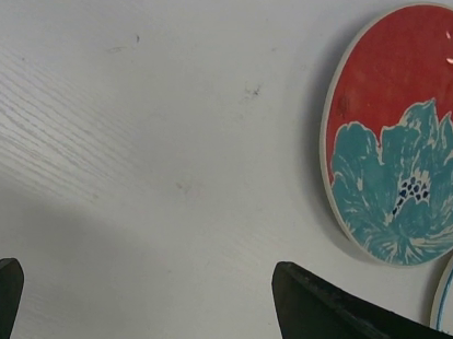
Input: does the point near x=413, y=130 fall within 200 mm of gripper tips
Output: No
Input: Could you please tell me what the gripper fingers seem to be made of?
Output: Possibly black plastic or rubber
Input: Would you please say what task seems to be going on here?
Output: Possibly reaching for a round item, though it's unclear
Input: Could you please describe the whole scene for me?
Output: A round red item decorated with a large teal flower lies on a pale, slightly scuffed surface, with the edge of another light-coloured item with a blue line partly visible at the lower right. Two dark gripper fingers come in from the bottom of the view, with nothing visible held between them.
